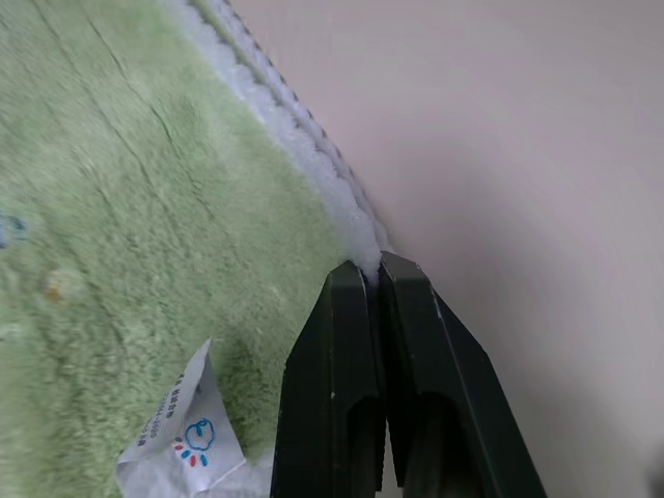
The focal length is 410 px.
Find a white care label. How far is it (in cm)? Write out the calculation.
Position in the image: (185, 450)
Endpoints: (157, 411), (235, 468)
Size in the image = sqrt((235 - 157)^2 + (468 - 411)^2) = 97 px
True size ≈ 2.3 cm
Depth = focal length * true size / size in the image = 410 * 2.3 / 97 = 9.7 cm
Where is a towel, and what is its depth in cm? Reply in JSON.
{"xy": [173, 217], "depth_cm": 11.1}
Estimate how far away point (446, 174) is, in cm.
15.0
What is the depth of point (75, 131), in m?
0.119
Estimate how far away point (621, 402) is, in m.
0.127
